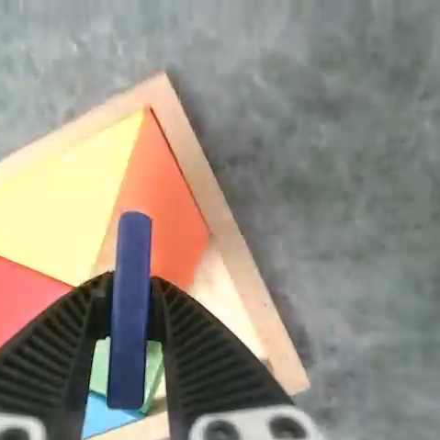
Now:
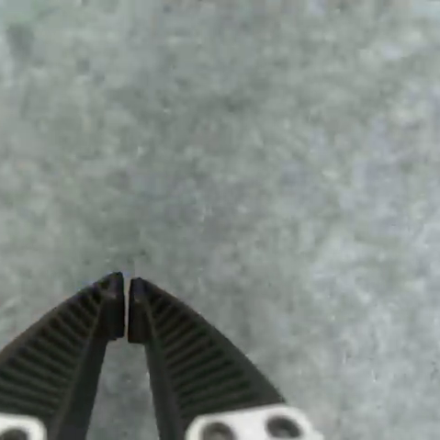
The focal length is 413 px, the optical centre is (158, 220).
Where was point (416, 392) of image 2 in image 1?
out of view
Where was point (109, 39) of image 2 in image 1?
out of view
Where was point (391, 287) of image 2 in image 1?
out of view
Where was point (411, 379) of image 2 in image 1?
out of view
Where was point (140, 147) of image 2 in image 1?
out of view
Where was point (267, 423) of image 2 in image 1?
on the gripper
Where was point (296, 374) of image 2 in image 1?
out of view
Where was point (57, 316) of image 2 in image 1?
on the gripper
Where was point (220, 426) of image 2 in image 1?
on the gripper
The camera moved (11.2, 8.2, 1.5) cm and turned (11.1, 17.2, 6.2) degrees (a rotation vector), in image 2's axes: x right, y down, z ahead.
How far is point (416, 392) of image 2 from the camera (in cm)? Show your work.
Match in image 1: out of view, so can't triangulate
Depth by eye ≈ 13.6 cm
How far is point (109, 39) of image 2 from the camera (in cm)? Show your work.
Match in image 1: out of view, so can't triangulate
Depth by eye ≈ 14.2 cm
